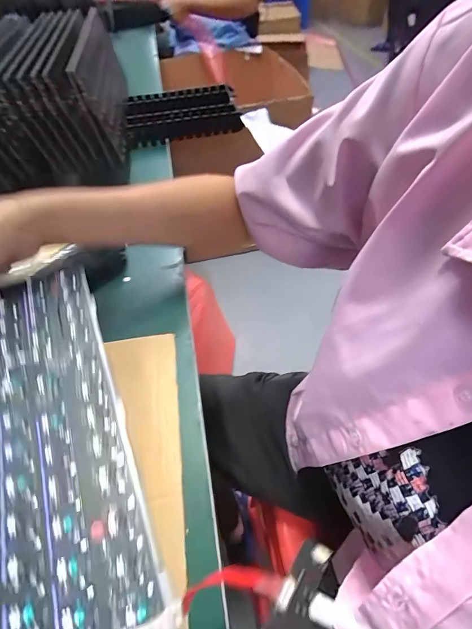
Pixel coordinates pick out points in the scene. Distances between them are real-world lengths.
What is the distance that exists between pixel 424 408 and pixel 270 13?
1.902 metres

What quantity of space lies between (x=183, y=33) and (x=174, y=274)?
4.407 feet

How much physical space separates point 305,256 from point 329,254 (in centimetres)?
2.5

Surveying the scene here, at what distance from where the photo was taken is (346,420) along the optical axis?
0.257 m

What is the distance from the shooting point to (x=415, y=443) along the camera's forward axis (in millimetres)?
213

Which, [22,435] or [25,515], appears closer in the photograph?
[25,515]

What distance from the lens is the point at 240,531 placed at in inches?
27.81

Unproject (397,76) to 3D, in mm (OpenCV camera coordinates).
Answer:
(96, -142, 210)

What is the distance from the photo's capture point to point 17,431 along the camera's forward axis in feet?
0.662

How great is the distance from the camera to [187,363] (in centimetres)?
31.3

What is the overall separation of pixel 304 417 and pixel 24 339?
22.6 centimetres

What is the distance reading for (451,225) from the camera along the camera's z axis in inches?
7.35

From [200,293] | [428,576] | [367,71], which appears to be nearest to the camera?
[428,576]

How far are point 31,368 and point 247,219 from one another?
21.2cm

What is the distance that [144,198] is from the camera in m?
0.300

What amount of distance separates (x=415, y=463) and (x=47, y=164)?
55.9cm

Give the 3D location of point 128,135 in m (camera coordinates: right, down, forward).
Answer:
(-0.167, -0.278, 0.546)

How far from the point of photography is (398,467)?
0.726 feet

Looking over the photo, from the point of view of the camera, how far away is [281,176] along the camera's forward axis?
0.285 meters

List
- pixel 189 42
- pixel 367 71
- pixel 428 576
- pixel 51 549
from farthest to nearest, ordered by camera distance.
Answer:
pixel 367 71
pixel 189 42
pixel 428 576
pixel 51 549

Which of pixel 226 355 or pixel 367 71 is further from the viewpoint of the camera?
pixel 367 71

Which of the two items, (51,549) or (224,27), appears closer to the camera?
(51,549)

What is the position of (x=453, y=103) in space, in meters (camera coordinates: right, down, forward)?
(0.110, -0.107, 0.179)
